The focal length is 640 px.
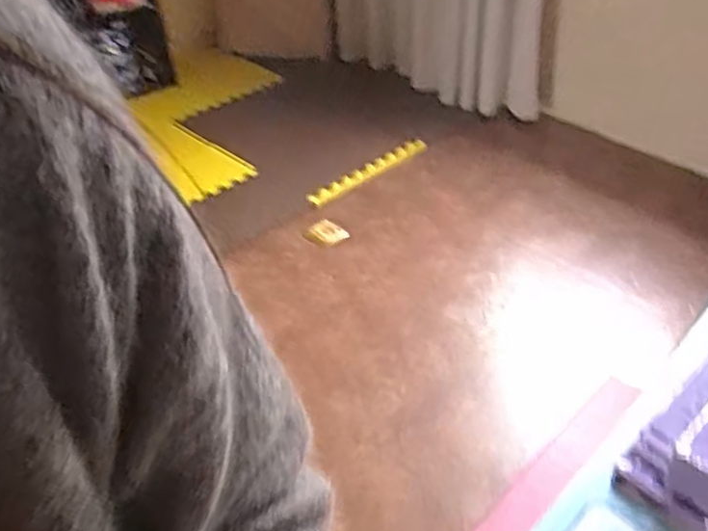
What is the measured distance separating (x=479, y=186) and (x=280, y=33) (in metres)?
0.735

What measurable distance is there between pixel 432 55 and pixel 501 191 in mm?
421

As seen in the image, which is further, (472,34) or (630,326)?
(472,34)

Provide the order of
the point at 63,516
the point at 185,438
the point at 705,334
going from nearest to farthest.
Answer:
the point at 63,516, the point at 185,438, the point at 705,334

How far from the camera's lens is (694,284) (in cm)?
138.3

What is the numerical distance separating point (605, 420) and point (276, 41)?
4.465 feet

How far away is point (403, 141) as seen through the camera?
1.726 metres

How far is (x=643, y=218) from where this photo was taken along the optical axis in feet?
4.871

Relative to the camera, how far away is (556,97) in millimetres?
1621

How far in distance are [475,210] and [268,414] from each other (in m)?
1.367

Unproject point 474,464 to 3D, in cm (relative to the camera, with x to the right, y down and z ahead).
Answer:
(24.3, 40.2, 126.3)

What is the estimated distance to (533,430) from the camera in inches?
52.38

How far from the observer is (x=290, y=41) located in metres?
1.903

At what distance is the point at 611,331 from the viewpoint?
142.1 centimetres

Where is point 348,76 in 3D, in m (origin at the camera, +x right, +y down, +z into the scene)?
(-0.008, -0.513, 1.802)

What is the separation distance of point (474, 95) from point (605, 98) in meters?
0.356

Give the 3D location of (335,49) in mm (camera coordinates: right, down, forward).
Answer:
(-42, -597, 1844)

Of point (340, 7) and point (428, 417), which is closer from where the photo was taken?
point (428, 417)

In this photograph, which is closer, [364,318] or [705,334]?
[705,334]

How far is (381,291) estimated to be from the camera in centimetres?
151.8

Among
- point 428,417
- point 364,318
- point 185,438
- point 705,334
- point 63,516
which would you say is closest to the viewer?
point 63,516

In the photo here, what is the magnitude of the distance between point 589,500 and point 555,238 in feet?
3.480

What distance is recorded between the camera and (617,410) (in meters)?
1.309
